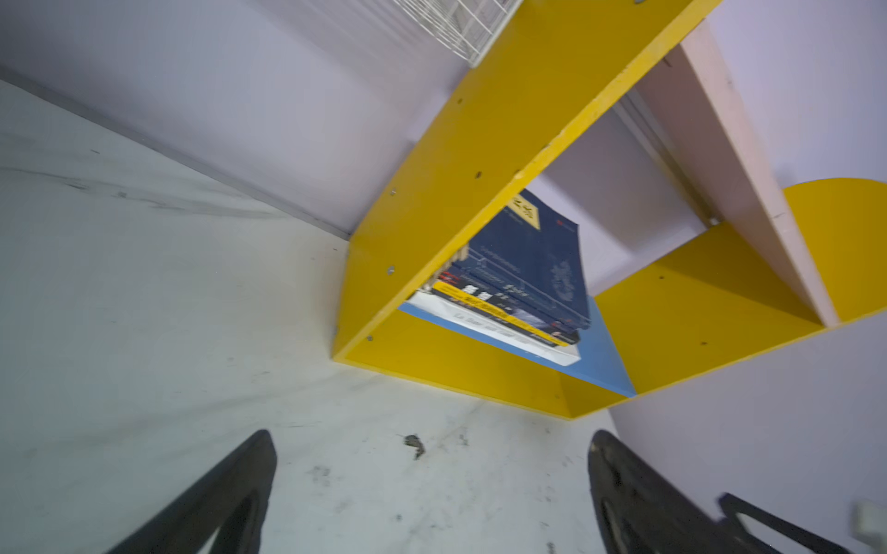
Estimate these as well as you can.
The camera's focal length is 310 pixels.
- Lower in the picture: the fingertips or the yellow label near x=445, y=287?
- the fingertips
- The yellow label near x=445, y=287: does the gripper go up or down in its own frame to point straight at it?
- down
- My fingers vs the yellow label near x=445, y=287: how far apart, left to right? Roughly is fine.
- right: 1 centimetre
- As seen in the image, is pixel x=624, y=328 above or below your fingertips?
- above
